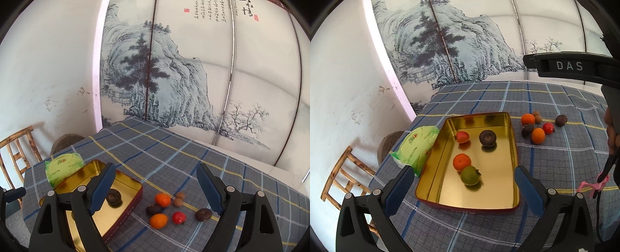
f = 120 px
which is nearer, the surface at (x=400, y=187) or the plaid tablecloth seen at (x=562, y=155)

The surface at (x=400, y=187).

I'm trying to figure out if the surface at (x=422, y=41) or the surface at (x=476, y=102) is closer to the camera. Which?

The surface at (x=476, y=102).

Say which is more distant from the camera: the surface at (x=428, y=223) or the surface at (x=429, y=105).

The surface at (x=429, y=105).

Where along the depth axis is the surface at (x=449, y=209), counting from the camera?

16.5 cm.

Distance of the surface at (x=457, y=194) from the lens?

21.3 cm.

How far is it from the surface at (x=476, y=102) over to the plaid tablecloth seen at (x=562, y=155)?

36.7 cm.

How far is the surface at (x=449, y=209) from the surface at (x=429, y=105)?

51.8 cm.

